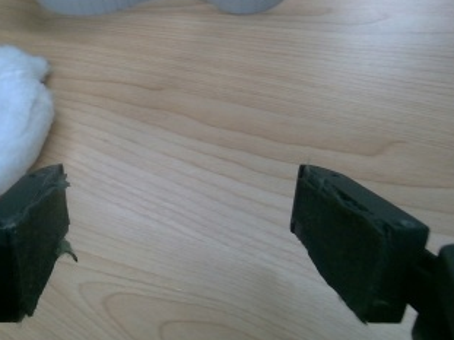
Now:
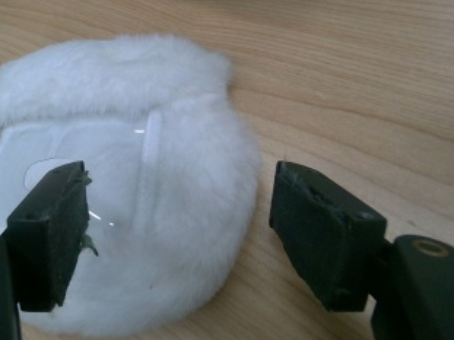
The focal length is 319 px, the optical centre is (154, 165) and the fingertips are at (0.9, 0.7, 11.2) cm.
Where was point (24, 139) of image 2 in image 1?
out of view
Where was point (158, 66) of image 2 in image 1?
out of view
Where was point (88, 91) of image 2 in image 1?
out of view
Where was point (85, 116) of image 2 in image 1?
out of view
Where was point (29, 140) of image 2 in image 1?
out of view
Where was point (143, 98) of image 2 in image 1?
out of view
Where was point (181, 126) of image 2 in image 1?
[3, 86]
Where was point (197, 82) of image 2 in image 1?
[13, 64]
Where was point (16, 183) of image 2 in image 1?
out of view
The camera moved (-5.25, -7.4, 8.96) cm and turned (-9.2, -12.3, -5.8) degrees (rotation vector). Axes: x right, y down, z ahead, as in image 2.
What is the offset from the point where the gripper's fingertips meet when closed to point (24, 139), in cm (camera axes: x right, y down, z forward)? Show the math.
Same point in image 1: out of view, so can't triangulate
Estimated depth ≈ 14.3 cm
Right of the camera = (x - centre x) * depth / focal length = (24 - 154) * 14.3 / 319 = -5.8 cm
Down from the camera = (y - centre y) * depth / focal length = (139 - 165) * 14.3 / 319 = -1.2 cm
Offset = (right, down, depth) - fingertips = (-5.8, -1.2, 14.3) - (0.9, 0.7, 11.2) = (-6.7, -1.9, 3.1) cm
Between the fingers? no
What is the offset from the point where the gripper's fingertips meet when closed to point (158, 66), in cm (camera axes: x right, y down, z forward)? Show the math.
Same point in image 1: out of view, so can't triangulate
Estimated depth ≈ 11.8 cm
Right of the camera = (x - centre x) * depth / focal length = (158 - 154) * 11.8 / 319 = 0.1 cm
Down from the camera = (y - centre y) * depth / focal length = (66 - 165) * 11.8 / 319 = -3.7 cm
Offset = (right, down, depth) - fingertips = (0.1, -3.7, 11.8) - (0.9, 0.7, 11.2) = (-0.8, -4.4, 0.6) cm
Between the fingers? no
